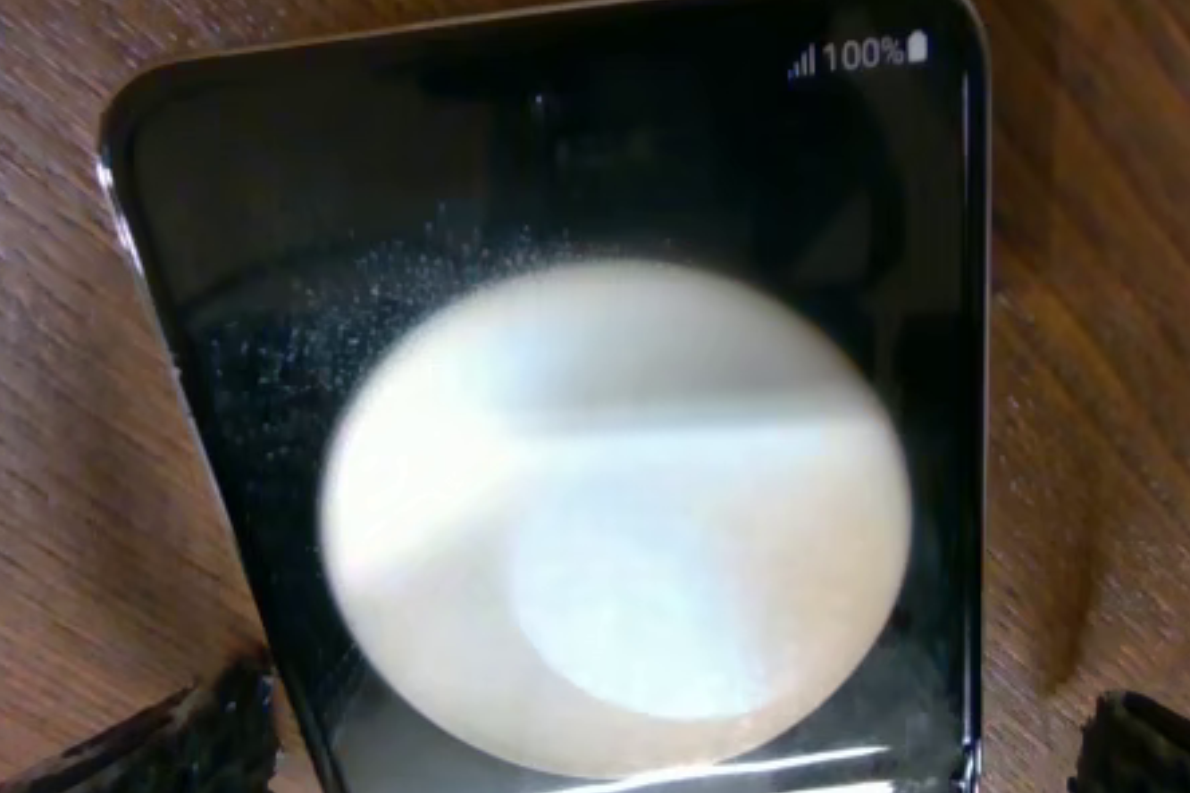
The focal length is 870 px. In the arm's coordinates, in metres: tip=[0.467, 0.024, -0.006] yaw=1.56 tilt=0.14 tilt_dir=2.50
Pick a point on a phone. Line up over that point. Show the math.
Phone: at (730, 129)
Spot straight below the gripper: (684, 731)
Error right in the image ≈ 0.003 m
Error up in the image ≈ 0.062 m
Image right, in the arm's axes = (cos(yaw), sin(yaw)) = (cos(1.56), sin(1.56)) = (0.011, 1.000)
Image up, in the arm's axes = (-sin(yaw), cos(yaw)) = (-1.000, 0.011)
Move = error right × image right + error up × image up = 0.003 × (0.011, 1.000) + 0.062 × (-1.000, 0.011) = (-0.062, 0.004) m
Goal = tip + move = (0.467, 0.024) + (-0.062, 0.004) = (0.405, 0.028) m
Distance to move = √((-0.062)² + 0.004²) = 0.062 m
Lined up before the move (within 0.02 m)? 0.062 ≥ 0.02, so no
